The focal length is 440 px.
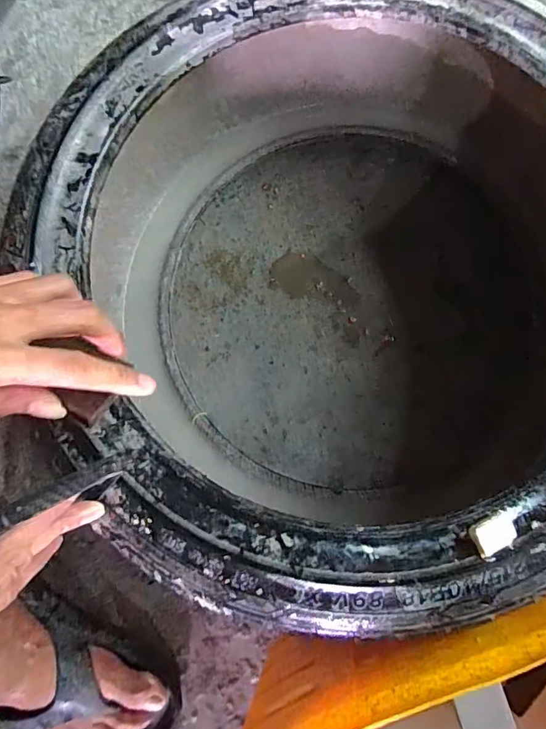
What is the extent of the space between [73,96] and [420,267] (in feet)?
1.349

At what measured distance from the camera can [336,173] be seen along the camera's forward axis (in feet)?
1.906

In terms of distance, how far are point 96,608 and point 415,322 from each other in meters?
0.478

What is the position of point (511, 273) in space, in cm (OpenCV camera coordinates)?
(29.4, -11.3, 49.1)

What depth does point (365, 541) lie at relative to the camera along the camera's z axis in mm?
313

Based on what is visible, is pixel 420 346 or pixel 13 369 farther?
pixel 420 346

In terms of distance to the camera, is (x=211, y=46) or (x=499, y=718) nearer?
(x=499, y=718)

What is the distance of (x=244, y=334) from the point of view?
0.577 meters

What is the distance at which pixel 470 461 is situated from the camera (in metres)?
0.482

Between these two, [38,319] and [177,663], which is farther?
[177,663]

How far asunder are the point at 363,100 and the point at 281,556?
1.853ft

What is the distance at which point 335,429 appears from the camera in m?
0.545

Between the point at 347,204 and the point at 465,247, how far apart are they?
17.0 cm

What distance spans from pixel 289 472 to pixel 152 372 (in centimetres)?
20.0

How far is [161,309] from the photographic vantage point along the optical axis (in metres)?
0.571

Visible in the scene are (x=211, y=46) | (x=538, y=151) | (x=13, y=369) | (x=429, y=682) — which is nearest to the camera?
(x=13, y=369)

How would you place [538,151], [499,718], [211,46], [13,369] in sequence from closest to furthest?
[13,369] → [499,718] → [211,46] → [538,151]

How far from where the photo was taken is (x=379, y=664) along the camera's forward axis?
0.328m

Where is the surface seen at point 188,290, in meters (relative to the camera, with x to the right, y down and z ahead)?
(-0.104, -0.103, 0.594)

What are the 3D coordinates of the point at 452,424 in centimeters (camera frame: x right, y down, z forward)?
(21.5, 6.7, 50.3)

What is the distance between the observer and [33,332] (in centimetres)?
26.2

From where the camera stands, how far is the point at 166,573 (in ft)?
1.075

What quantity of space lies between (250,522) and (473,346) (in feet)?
1.105
